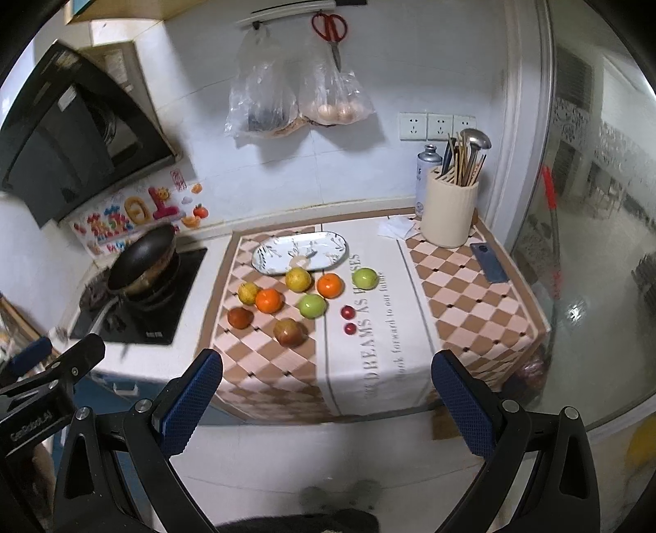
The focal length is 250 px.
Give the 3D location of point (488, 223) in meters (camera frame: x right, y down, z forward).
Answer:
(0.580, -0.197, 0.758)

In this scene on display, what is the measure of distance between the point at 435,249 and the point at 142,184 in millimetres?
1023

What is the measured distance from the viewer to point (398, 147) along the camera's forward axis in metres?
0.687

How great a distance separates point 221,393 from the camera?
1.742 feet

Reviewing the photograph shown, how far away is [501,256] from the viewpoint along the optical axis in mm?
626

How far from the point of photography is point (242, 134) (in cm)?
53.6

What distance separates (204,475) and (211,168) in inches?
56.30

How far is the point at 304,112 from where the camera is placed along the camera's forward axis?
0.558 m

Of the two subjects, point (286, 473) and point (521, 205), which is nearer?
point (521, 205)

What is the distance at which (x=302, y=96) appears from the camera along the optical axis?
1.724ft

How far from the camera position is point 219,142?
25.22 inches

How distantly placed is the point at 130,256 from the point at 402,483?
4.812 feet

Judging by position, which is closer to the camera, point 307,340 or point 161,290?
point 307,340

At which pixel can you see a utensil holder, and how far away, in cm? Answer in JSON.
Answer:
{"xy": [449, 215], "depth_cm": 60.4}

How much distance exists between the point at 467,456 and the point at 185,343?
1.277m

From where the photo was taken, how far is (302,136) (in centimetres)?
65.7

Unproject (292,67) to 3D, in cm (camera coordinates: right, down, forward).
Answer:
(-8.7, -53.7, 47.5)

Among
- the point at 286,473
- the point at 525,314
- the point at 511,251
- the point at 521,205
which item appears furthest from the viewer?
the point at 286,473
